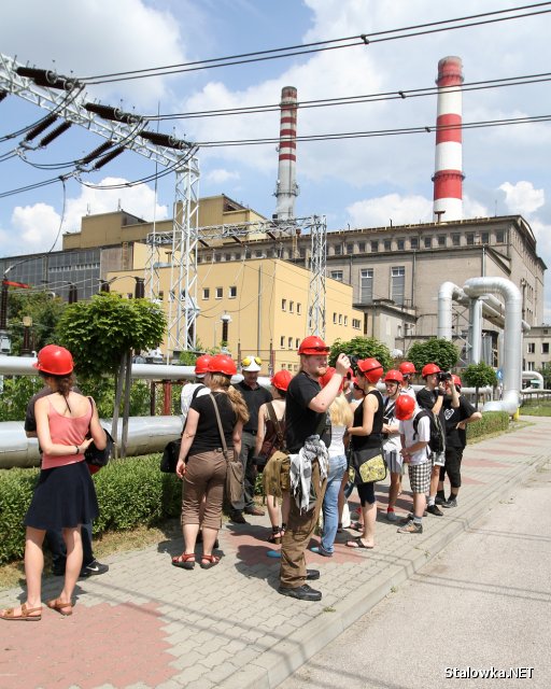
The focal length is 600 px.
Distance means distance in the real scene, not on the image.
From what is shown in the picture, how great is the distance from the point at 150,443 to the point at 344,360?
5.46 meters

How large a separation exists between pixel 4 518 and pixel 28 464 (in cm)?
260

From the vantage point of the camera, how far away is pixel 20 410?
9.20 metres

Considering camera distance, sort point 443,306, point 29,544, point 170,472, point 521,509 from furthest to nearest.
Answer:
point 443,306 → point 521,509 → point 170,472 → point 29,544

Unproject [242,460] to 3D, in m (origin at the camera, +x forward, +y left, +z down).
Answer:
(7.00, 0.38, 1.34)

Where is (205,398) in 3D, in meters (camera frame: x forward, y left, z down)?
(5.32, 0.62, 0.48)

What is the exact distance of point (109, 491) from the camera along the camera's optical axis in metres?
5.81

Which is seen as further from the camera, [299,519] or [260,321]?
[260,321]

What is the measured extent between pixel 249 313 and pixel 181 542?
4007cm

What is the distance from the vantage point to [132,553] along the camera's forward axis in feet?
18.6

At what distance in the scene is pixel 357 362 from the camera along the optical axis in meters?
6.25

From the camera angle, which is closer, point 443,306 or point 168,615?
point 168,615

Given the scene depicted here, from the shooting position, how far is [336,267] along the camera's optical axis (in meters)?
68.4

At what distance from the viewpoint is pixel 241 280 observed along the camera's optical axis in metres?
46.1

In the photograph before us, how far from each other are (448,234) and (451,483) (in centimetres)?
5917

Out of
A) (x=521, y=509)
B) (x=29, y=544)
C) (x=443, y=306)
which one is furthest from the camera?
(x=443, y=306)

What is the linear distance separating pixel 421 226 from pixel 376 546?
6218 centimetres

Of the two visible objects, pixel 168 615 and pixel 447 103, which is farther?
pixel 447 103

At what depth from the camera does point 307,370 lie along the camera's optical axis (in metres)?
4.82

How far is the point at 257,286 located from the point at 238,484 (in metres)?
40.4

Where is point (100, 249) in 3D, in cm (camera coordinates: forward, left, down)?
(5938, 1718, -935)

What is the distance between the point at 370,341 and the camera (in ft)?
50.3

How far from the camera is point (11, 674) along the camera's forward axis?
3.35m
